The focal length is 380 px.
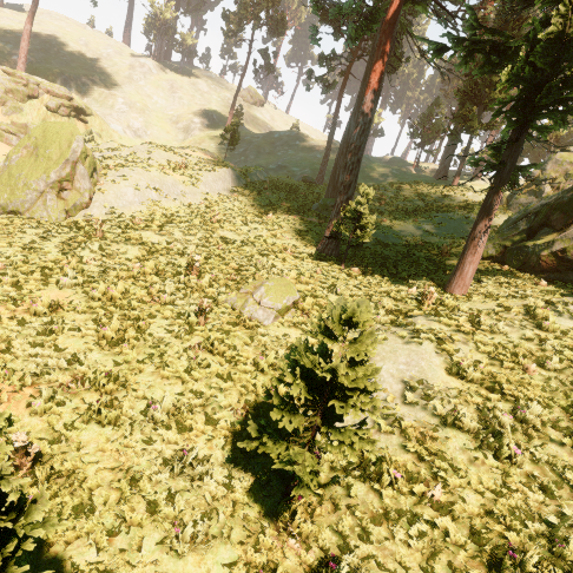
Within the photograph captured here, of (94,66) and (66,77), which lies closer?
(66,77)

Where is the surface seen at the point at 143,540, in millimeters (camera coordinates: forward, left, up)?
(5083, 1989, -3506)

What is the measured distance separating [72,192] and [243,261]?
31.3 feet

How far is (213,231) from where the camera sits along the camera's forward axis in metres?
17.9

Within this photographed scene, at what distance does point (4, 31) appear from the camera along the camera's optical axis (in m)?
53.7

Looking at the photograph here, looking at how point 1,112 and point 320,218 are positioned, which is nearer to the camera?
point 320,218

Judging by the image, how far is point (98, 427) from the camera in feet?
21.3

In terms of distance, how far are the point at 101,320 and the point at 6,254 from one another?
21.0 ft

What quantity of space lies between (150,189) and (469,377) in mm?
17991

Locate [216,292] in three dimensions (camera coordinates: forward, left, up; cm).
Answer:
(1131, 216, -19)

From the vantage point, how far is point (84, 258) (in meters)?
13.3

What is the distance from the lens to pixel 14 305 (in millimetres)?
9125

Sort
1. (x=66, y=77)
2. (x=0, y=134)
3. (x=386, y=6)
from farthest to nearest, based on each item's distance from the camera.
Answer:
(x=66, y=77)
(x=0, y=134)
(x=386, y=6)

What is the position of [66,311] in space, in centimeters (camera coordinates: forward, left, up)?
(949, 577, -66)

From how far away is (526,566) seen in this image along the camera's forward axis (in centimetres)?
508

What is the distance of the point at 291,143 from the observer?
50.5m

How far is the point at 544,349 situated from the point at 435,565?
6886mm

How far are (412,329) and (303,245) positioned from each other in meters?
8.97

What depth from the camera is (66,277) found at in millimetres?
10944

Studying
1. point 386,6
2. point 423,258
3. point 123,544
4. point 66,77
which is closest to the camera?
point 123,544

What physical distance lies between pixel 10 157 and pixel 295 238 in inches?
577

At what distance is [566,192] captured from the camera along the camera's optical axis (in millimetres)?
16561

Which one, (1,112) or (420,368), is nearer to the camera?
(420,368)
